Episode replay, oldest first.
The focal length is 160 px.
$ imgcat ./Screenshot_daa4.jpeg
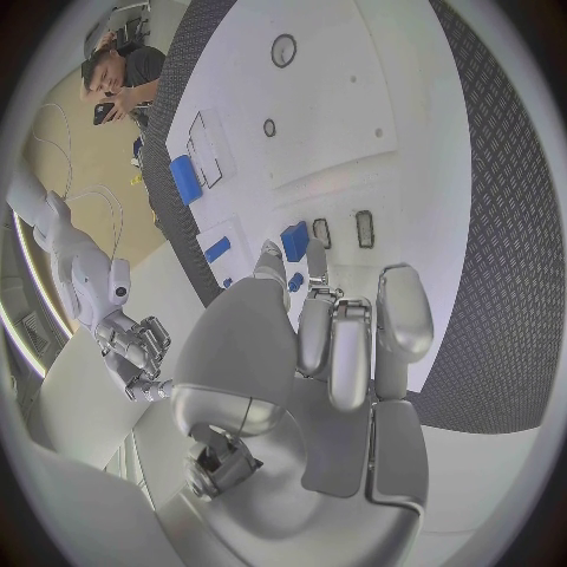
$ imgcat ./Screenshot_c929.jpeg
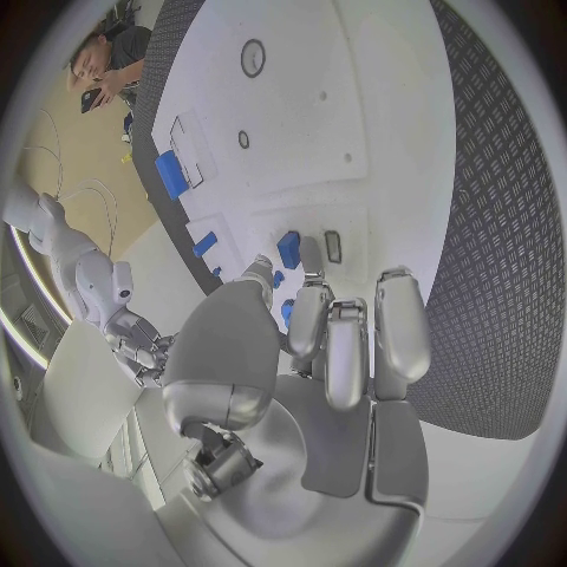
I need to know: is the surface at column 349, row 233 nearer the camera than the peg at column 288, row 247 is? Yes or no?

yes

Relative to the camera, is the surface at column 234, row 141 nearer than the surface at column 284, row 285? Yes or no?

yes

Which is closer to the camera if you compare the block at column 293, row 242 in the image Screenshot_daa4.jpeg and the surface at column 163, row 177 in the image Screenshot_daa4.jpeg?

the block at column 293, row 242 in the image Screenshot_daa4.jpeg

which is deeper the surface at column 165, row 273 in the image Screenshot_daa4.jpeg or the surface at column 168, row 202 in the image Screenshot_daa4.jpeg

the surface at column 165, row 273 in the image Screenshot_daa4.jpeg

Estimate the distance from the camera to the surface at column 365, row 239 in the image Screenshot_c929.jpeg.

~0.101 m

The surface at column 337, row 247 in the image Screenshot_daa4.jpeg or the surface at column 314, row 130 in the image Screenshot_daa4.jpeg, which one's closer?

the surface at column 314, row 130 in the image Screenshot_daa4.jpeg

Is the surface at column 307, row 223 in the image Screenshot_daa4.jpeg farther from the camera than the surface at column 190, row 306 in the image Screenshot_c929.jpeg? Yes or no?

no

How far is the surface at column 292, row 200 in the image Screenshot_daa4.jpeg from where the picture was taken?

~0.136 m

